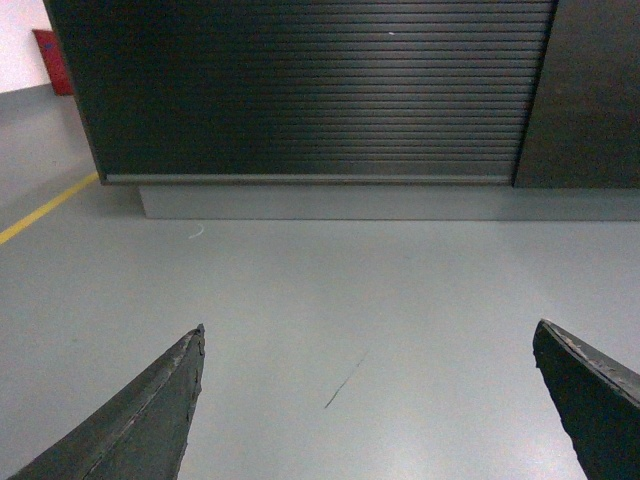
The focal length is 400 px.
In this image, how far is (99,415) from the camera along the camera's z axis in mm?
72

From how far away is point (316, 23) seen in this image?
1.089 metres

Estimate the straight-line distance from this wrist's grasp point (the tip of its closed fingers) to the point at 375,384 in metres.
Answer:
0.772

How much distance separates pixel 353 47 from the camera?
1.117m

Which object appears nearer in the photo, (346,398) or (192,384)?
(192,384)

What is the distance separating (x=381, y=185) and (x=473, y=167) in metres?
0.298

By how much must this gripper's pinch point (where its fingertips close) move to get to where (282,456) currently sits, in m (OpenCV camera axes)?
(-0.088, 0.338, 0.589)

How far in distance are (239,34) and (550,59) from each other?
0.861 meters

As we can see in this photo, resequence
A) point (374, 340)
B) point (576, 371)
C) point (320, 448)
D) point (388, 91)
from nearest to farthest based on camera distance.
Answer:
point (576, 371) < point (320, 448) < point (374, 340) < point (388, 91)

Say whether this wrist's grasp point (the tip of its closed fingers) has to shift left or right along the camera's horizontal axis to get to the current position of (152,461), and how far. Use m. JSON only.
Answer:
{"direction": "left", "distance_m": 0.043}

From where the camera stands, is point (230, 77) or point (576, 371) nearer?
point (576, 371)

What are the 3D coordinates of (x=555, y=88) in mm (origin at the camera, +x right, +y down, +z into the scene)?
(645, -454, 1137)

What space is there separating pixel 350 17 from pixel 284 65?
0.722ft

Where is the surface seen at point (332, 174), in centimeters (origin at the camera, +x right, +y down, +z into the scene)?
(1.3, -23.7, 129.7)

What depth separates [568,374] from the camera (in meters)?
0.086

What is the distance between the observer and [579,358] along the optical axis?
0.082m

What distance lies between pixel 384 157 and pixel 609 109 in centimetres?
65.6

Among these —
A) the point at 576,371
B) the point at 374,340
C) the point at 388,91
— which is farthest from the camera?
the point at 388,91

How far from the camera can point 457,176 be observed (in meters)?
1.287

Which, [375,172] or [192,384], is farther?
[375,172]

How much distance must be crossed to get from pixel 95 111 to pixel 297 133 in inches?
24.74

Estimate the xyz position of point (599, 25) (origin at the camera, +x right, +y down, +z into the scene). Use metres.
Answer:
(0.713, -0.586, 1.057)

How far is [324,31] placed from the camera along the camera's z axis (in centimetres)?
109.8

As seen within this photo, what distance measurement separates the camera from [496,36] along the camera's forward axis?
109.2cm

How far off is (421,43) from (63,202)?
57.59 inches

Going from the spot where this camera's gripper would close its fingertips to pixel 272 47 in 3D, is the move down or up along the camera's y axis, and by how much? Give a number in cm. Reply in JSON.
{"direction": "up", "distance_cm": 58.5}

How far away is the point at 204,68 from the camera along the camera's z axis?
3.787ft
